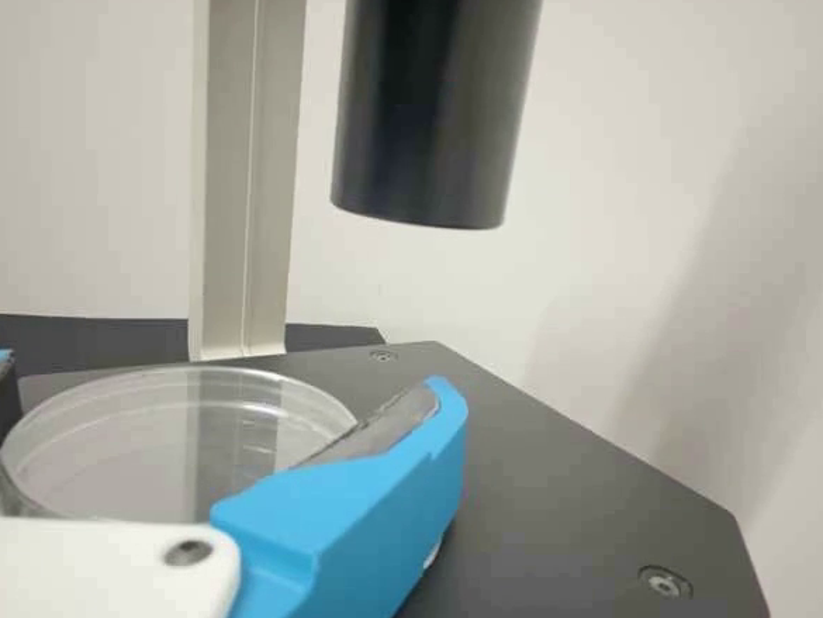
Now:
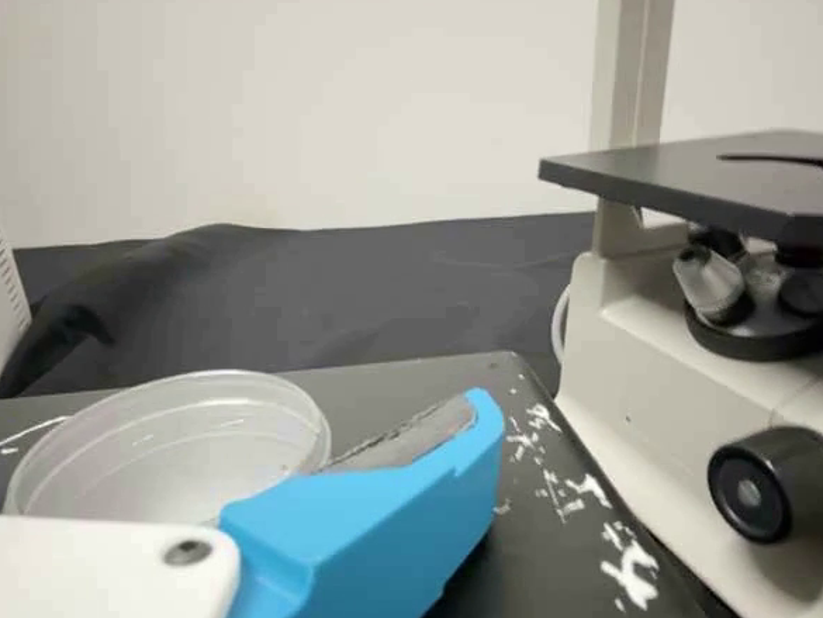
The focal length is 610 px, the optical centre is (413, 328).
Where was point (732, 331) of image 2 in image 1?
out of view
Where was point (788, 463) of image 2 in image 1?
out of view
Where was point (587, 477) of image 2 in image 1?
moved
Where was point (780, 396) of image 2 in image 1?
out of view
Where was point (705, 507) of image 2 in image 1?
out of view
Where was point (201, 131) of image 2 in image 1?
out of view
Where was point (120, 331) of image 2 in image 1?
out of view
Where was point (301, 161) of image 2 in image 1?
out of view
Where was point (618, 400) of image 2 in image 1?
out of view
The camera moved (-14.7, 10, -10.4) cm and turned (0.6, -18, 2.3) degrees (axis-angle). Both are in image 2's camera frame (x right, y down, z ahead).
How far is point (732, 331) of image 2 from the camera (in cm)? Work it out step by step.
Match in image 1: out of view, so can't triangulate
Estimated depth: about 28.5 cm
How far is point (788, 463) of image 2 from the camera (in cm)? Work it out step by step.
Match in image 1: out of view, so can't triangulate
Estimated depth: about 22.9 cm
